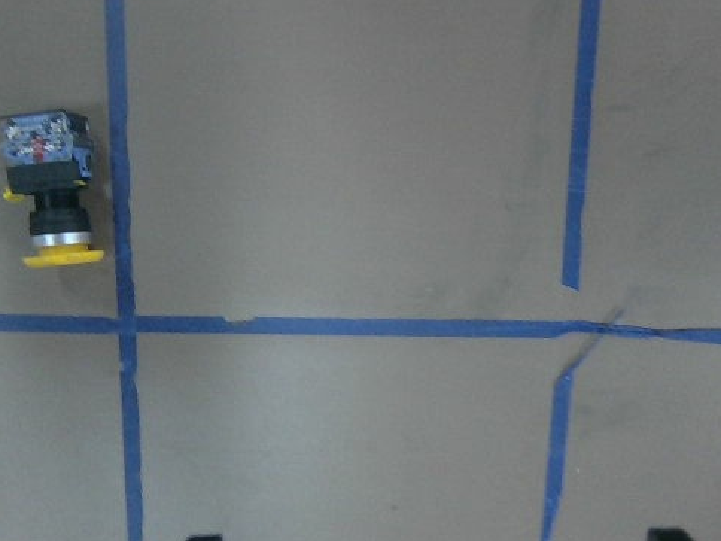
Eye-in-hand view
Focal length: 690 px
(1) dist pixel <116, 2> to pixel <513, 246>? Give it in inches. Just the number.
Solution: 9.4
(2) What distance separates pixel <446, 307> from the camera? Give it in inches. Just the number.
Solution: 14.8
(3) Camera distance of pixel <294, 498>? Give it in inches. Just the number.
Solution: 15.5
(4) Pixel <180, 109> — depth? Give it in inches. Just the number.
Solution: 14.4
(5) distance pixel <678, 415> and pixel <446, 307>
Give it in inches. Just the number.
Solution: 5.7
